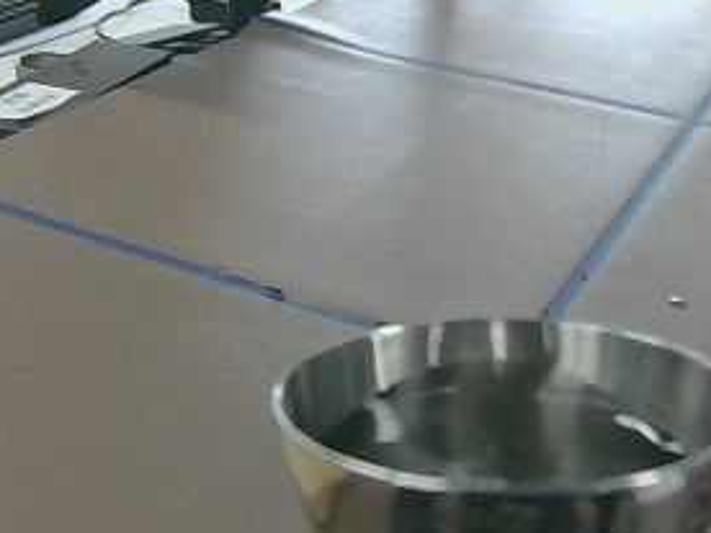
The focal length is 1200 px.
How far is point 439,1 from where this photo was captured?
118.0cm

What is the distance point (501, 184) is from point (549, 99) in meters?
0.173

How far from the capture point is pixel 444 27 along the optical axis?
110.0 cm

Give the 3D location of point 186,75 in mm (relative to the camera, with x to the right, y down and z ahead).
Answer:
(-134, -151, 947)

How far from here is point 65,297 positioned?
2.094 ft

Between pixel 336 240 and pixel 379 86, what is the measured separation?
276 mm

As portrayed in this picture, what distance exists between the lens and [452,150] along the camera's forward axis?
0.840 metres

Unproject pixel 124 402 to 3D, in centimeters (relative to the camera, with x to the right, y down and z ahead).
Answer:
(-10.5, 6.2, 55.7)

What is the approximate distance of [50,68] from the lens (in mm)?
1056

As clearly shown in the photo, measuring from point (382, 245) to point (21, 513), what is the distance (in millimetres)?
286

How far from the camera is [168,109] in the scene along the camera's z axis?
88.2 cm

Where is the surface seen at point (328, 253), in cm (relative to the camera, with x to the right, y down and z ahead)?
(-1.6, -0.8, 69.6)

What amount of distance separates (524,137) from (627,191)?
0.343 feet

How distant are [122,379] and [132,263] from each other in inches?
4.58

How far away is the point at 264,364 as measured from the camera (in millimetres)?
593

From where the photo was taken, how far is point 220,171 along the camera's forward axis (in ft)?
2.594

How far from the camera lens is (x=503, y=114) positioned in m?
0.906
